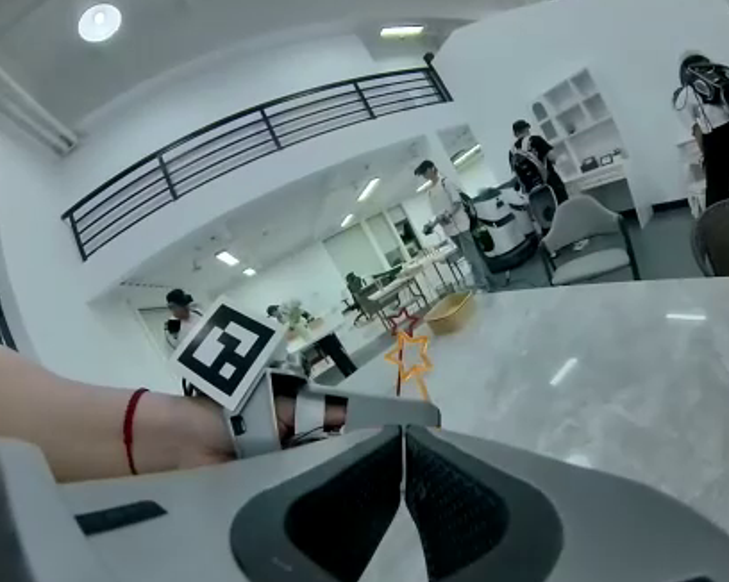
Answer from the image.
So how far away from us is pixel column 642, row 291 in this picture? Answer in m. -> Approx. 0.348 metres
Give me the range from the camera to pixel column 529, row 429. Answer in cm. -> Approx. 28.3 centimetres
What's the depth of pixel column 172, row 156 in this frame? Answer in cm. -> Approx. 303.1 centimetres
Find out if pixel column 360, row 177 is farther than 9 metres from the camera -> No
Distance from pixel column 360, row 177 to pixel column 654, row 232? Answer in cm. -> Approx. 402.1 centimetres
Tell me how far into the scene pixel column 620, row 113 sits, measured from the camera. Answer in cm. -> Approx. 180.9 centimetres
